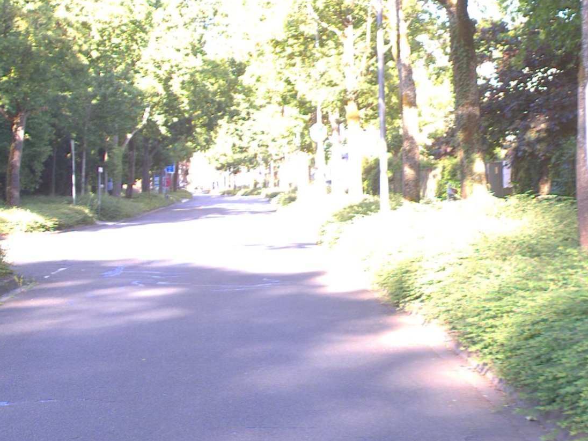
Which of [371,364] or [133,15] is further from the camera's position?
[133,15]

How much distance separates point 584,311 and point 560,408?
0.64 m

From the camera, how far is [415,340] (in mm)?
17812

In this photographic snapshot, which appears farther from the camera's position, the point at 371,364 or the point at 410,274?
the point at 410,274

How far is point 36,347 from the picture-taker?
56.2 feet

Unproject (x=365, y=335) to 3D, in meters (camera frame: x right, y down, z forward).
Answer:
(0.72, 1.15, 18.55)

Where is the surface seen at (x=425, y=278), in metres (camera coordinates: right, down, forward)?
(1.48, 0.64, 20.63)

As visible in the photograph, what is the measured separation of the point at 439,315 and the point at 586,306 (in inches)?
272

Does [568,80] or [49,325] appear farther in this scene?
[568,80]

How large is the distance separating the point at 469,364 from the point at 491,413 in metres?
3.33

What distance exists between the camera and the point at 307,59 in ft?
238

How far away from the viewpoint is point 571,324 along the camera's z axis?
1137cm

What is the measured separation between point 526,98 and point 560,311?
117 feet

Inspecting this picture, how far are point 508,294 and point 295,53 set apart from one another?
58.2 meters

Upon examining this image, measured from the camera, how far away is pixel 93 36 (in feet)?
195

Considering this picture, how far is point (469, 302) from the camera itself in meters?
15.8

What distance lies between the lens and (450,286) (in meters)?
18.4

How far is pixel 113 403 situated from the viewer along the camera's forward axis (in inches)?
497

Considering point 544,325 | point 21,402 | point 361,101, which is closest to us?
point 544,325

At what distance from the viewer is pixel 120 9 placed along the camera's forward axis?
63807 mm

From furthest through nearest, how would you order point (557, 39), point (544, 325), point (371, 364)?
point (557, 39) → point (371, 364) → point (544, 325)

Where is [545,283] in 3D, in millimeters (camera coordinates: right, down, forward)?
(1957, 484, 14275)

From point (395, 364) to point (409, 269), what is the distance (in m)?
7.97
